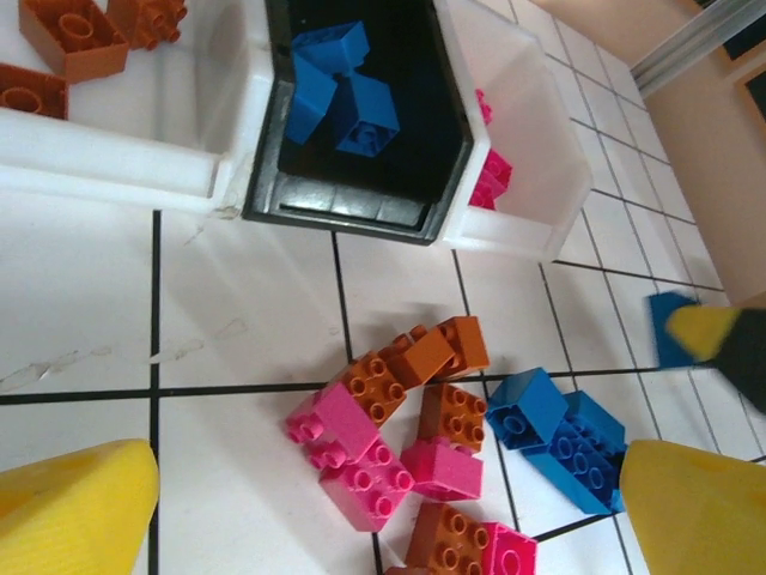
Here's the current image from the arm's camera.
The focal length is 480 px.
### To wedge a folded napkin into the gap between the pink lego located at <368, 490> and the magenta brick located at <511, 551>, which side of the pink lego located at <368, 490> should it go against, from the camera's view: left or right?
Right

### If you stood facing the lens, would the magenta brick located at <511, 551> be on your right compared to the pink lego located at <368, 490>?
No

